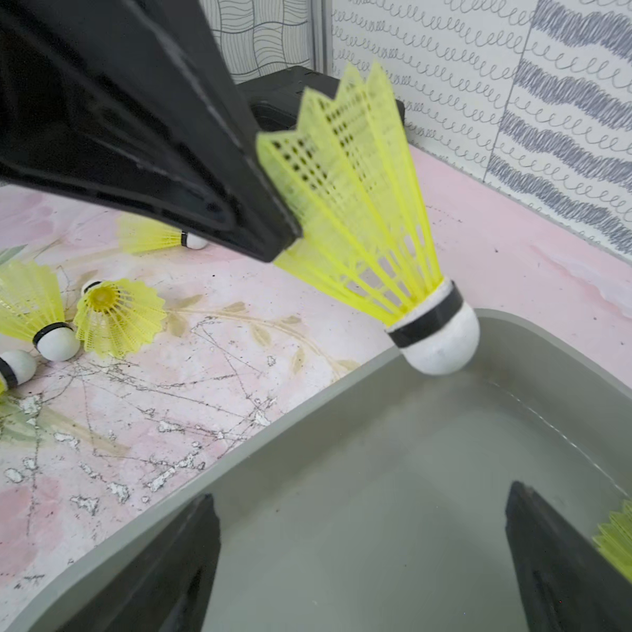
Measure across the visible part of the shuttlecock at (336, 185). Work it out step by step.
Real span ≈ 6.6 cm
Opposite edges: (303, 95), (395, 344)
Span in pixels = sqrt((395 - 303)^2 + (344 - 95)^2) = 265 px
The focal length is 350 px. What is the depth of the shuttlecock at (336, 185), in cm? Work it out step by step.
Depth = focal length * real span / span in pixels = 350 * 6.6 / 265 = 8.7 cm
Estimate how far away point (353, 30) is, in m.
0.616
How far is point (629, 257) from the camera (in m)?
0.439
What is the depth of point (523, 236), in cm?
43.7
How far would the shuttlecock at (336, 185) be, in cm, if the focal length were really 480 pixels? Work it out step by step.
Depth = focal length * real span / span in pixels = 480 * 6.6 / 265 = 12.0 cm
